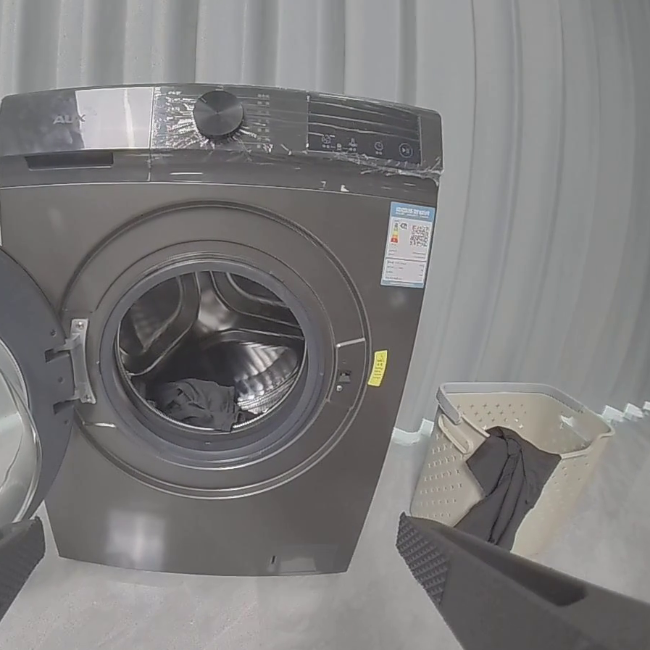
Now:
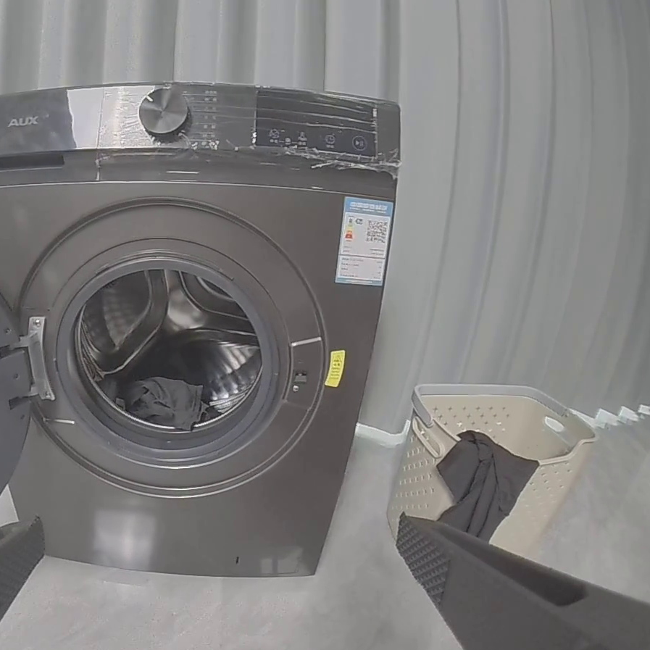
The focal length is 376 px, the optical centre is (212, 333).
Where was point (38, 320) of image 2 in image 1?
[80, 322]
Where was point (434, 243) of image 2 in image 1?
[451, 245]
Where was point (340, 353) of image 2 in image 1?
[382, 353]
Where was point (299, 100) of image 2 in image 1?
[348, 107]
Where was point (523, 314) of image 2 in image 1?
[534, 313]
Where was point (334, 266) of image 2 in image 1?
[380, 269]
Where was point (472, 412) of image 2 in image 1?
[493, 409]
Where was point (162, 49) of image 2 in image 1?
[184, 51]
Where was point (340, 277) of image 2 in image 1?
[385, 279]
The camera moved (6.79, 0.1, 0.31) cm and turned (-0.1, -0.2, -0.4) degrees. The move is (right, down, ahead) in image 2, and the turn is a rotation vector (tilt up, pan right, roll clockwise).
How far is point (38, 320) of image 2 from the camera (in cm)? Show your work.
In image 1: (80, 322)
Lens distortion: too large to triangulate
Estimated depth ≈ 52.2 cm
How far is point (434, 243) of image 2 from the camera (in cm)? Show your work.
In image 1: (451, 245)
Lens distortion: too large to triangulate
Estimated depth ≈ 97.9 cm
